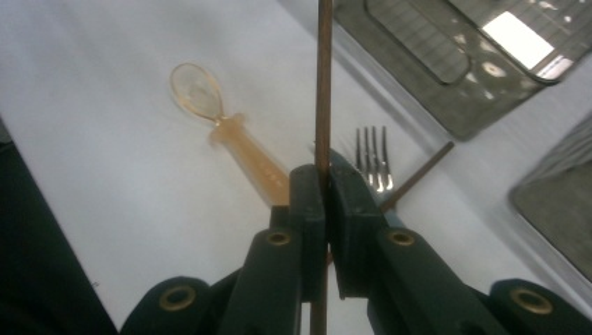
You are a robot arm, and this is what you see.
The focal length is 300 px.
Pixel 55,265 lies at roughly 23.2 centimetres from the camera.
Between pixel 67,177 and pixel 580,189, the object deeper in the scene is pixel 67,177.
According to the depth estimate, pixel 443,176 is 21.0 centimetres from the camera.
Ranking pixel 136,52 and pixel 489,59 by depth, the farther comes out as pixel 136,52.
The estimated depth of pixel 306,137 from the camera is 21.5 centimetres.
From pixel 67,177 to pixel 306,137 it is 16.1 centimetres.
